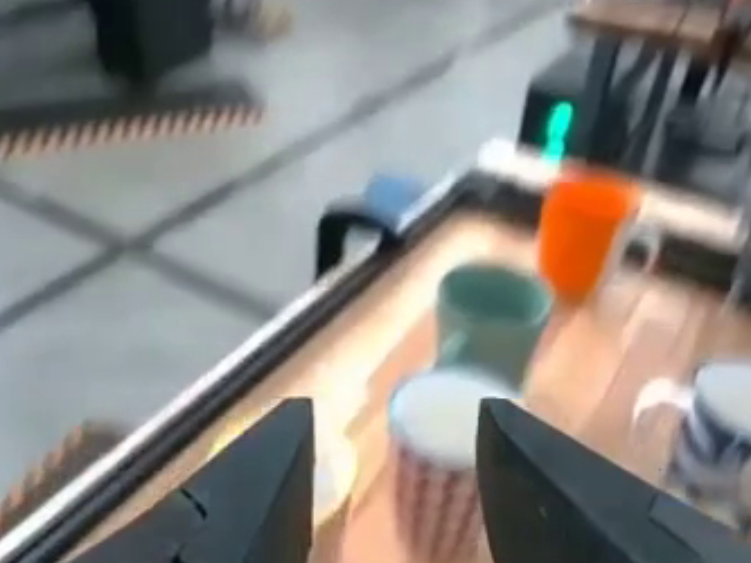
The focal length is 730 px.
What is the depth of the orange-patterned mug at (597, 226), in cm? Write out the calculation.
True span: about 10.2 cm
Edge pixels: (539, 255), (638, 206)
Span in pixels = sqrt((638 - 539)^2 + (255 - 206)^2) = 110 px
Depth = focal length * true span / span in pixels = 730 * 10.2 / 110 = 67.7 cm
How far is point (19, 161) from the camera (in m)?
2.749
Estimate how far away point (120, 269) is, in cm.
220.2
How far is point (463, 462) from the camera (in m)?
0.417
